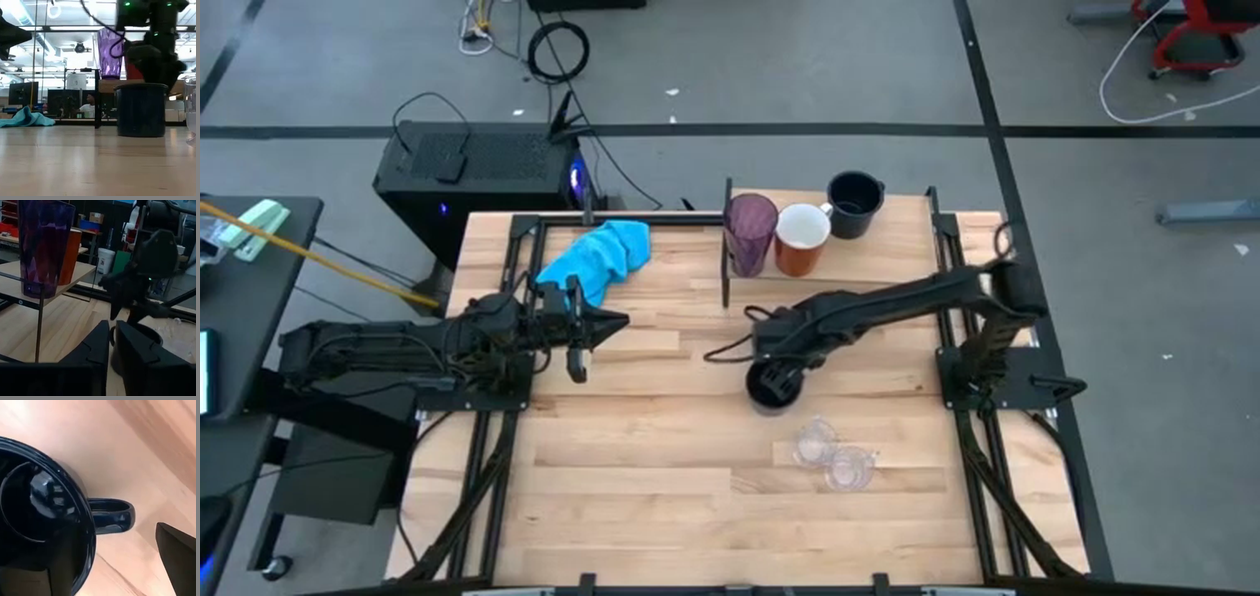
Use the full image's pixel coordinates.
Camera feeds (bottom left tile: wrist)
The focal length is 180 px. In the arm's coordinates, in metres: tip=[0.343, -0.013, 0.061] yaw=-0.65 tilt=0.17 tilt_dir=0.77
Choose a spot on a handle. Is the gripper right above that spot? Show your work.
Handle: pixel (111, 515)
Where the gripper would land: (121, 526)
Offset right in the image ≈ -0.007 m
Offset up in the image ≈ 0.007 m
Image right, in the arm's axes = (cos(yaw), sin(yaw)) = (cos(-0.65), sin(-0.65)) = (0.796, -0.605)
Image up, in the arm's axes = (-sin(yaw), cos(yaw)) = (0.605, 0.796)
Move = offset right × image right + offset up × image up = -0.007 × (0.796, -0.605) + 0.007 × (0.605, 0.796) = (-0.001, 0.010) m
New position = tip + move = (0.343, -0.013) + (-0.001, 0.010) = (0.342, -0.003) m
Length of the move = √((-0.001)² + 0.010²) = 0.010 m
Lined up (within 0.02 m)? 0.010 < 0.02, so yes
